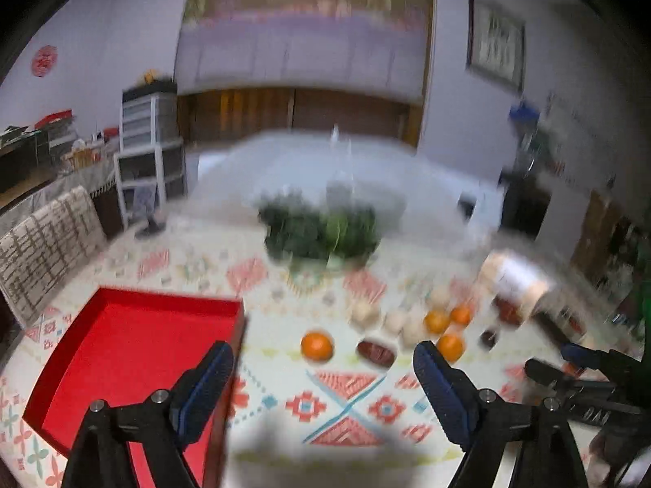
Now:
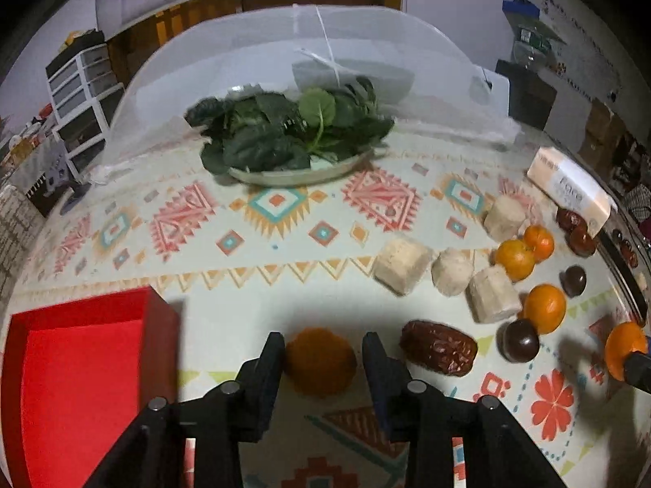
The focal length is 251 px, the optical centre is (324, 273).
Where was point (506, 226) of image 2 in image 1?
[437, 306]
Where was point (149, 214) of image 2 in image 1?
[224, 267]
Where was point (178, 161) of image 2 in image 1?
[242, 237]
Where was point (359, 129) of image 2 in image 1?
[359, 244]
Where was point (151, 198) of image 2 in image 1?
[224, 257]
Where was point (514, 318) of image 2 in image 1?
hidden
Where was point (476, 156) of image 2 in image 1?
[441, 263]
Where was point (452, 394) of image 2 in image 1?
[383, 379]
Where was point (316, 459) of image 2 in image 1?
[307, 393]
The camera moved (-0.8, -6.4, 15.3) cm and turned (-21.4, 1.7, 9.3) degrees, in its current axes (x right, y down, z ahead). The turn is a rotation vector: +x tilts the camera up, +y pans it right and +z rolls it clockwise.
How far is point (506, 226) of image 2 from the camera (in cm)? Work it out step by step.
In image 1: (437, 306)
Lens distortion: too large to triangulate
Depth by eye ≈ 16.5 cm
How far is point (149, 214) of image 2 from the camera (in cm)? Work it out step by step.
In image 1: (224, 267)
Lens distortion: too large to triangulate
Depth by eye ≈ 20.4 cm
